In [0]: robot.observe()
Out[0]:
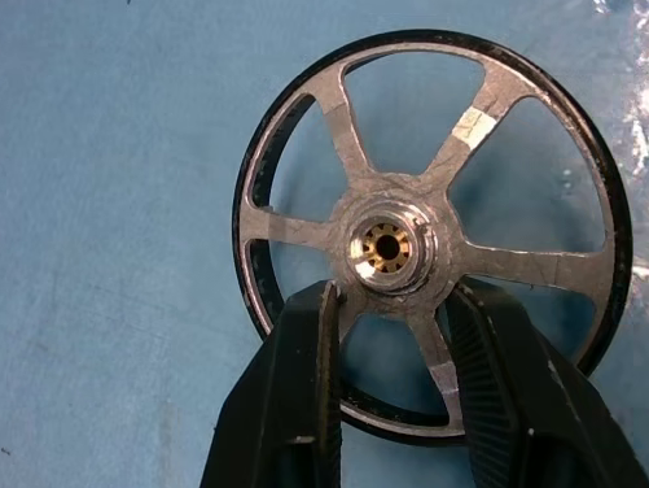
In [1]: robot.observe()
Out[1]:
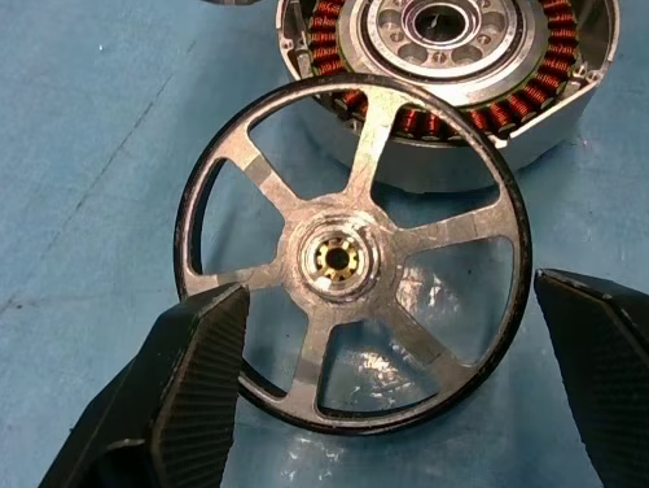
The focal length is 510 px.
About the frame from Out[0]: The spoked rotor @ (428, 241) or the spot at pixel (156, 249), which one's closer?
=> The spoked rotor @ (428, 241) is nearer the lens.
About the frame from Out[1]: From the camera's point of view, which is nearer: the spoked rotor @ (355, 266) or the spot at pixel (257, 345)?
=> I'd say the spoked rotor @ (355, 266).
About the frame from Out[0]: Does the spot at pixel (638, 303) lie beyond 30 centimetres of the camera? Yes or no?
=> no
